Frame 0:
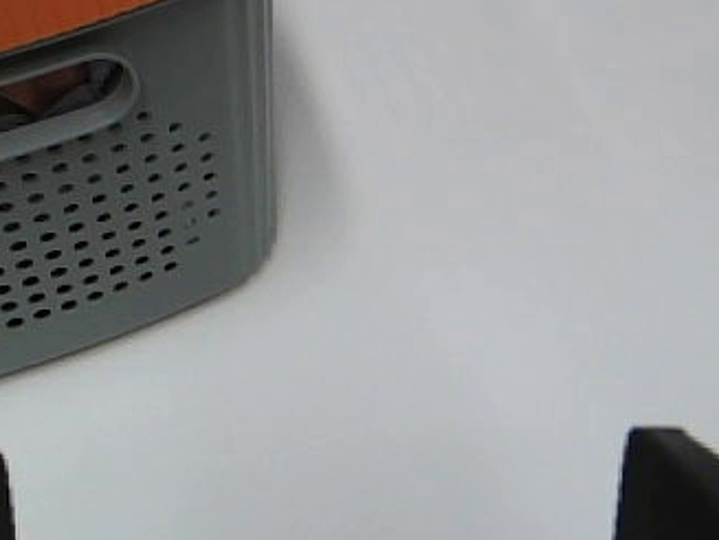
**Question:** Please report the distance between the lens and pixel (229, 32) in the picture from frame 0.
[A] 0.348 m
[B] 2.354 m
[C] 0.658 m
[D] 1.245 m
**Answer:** A

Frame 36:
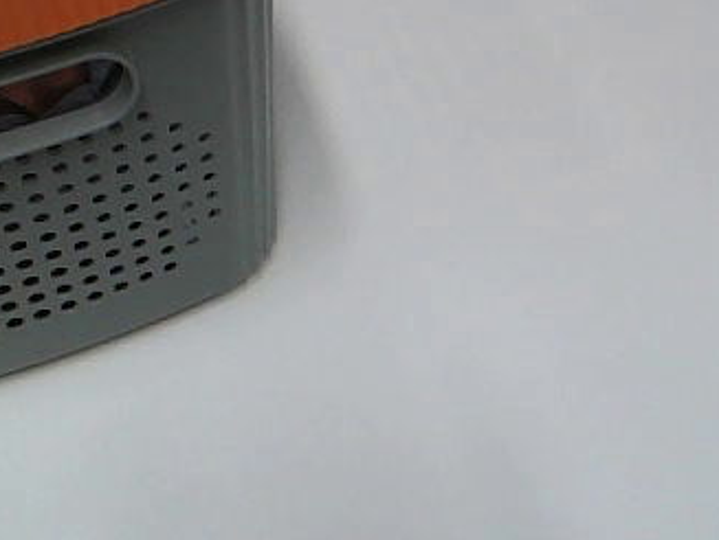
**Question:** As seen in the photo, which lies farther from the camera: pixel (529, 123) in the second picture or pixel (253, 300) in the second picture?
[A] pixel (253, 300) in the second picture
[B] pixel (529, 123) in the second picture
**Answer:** B

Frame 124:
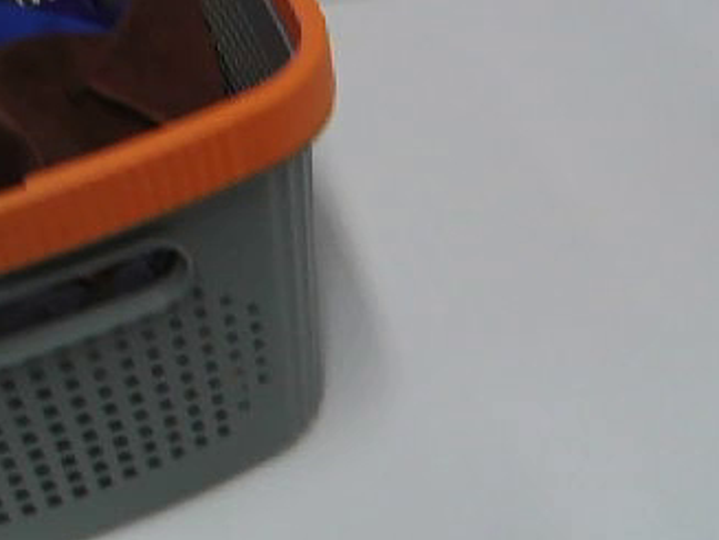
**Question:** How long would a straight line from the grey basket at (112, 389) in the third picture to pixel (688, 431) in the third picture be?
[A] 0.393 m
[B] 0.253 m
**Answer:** B

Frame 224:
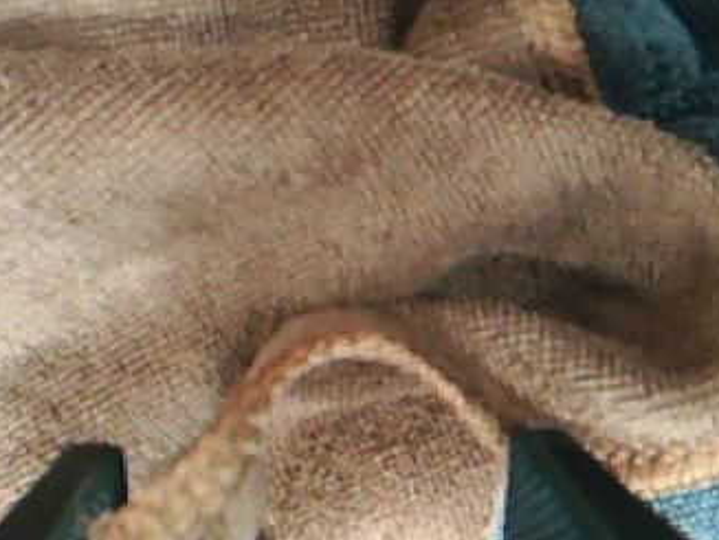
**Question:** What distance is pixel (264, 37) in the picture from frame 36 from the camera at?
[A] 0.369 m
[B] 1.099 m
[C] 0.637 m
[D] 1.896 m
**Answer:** A

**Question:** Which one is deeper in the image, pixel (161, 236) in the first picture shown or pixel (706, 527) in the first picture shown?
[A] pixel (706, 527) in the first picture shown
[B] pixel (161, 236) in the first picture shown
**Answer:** B

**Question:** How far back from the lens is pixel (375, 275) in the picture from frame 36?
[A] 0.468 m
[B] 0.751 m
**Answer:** A

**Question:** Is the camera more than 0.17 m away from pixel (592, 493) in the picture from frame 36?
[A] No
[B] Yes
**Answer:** B

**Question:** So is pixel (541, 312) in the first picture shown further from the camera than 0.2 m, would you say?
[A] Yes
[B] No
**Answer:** A

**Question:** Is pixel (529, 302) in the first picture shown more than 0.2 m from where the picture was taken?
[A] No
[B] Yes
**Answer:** B

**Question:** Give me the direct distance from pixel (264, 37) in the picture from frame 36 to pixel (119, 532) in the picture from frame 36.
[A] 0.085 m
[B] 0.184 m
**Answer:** B

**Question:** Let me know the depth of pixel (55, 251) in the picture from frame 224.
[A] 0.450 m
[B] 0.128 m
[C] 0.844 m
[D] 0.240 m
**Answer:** B

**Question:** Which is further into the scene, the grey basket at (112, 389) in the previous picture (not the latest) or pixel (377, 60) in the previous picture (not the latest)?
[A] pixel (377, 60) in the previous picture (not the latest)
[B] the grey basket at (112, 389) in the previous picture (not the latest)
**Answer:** A

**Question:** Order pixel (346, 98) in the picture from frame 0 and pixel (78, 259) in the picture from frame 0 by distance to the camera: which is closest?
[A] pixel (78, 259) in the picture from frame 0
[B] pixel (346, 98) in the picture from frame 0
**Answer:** A

